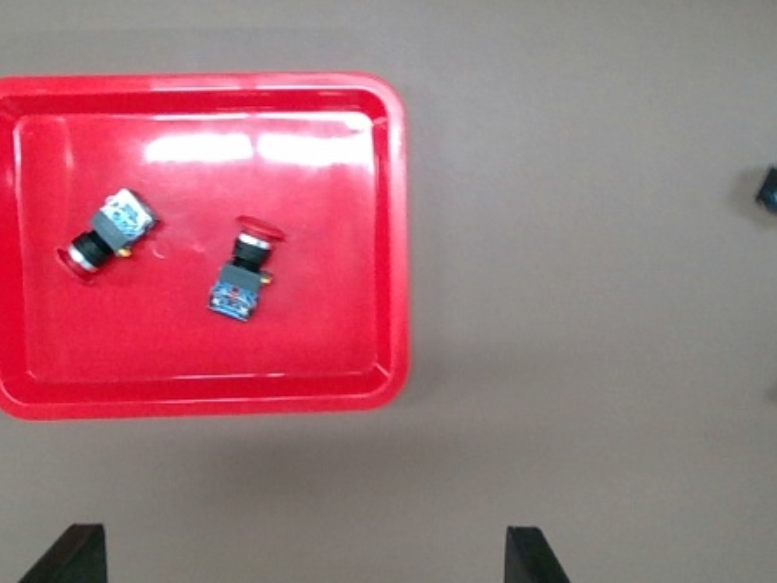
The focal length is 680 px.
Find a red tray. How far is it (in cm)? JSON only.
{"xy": [297, 150], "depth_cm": 54.8}
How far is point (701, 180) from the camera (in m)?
0.566
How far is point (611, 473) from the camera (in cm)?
58.3
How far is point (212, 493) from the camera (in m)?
0.568
